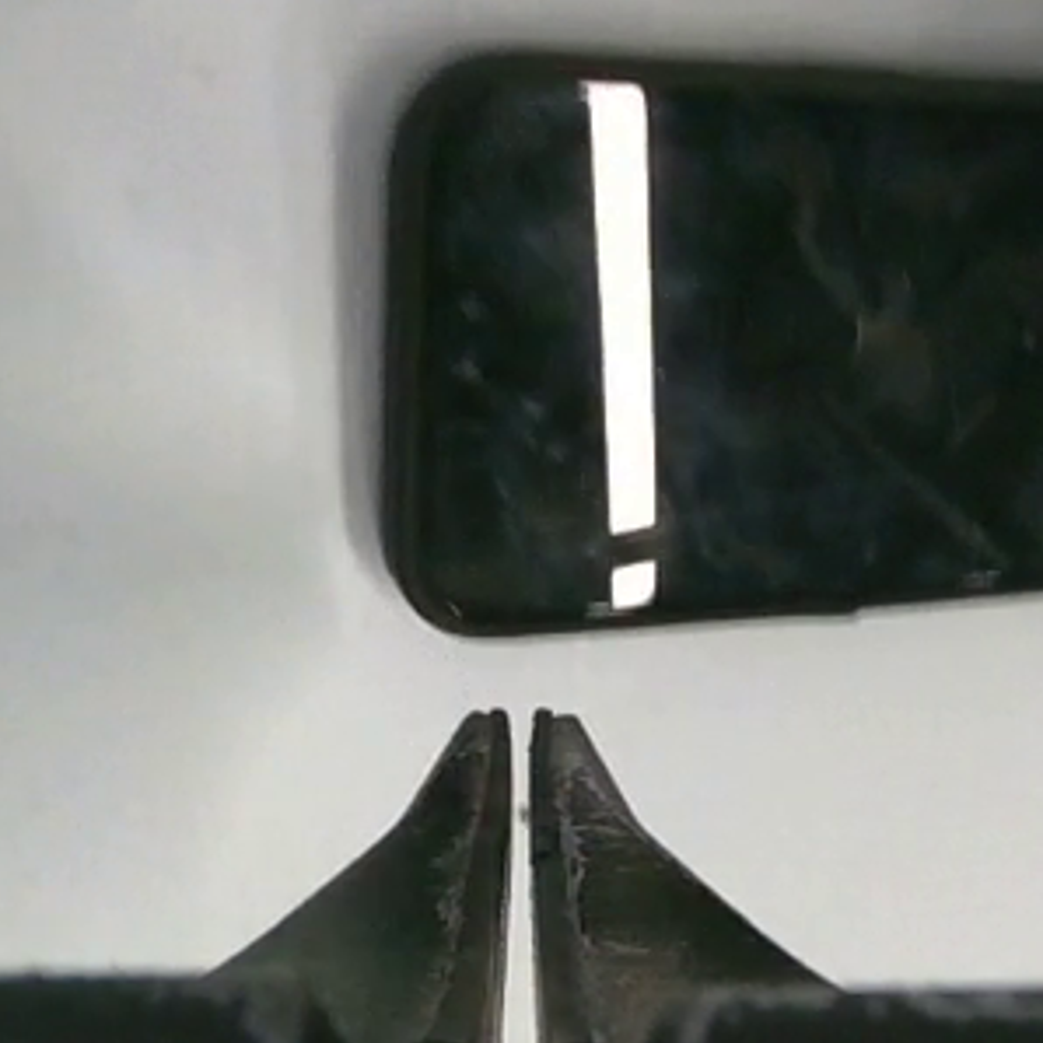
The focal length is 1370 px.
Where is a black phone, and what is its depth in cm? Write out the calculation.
Pixel: (754, 341)
Edge pixels: (871, 602), (882, 73)
Size in pixels = sqrt((882 - 871)^2 + (602 - 73)^2) = 529 px
Physical size: about 7.3 cm
Distance = focal length * physical size / size in pixels = 1370 * 7.3 / 529 = 18.9 cm
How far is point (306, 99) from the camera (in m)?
0.164
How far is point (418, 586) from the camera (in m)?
0.181
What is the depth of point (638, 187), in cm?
17.1
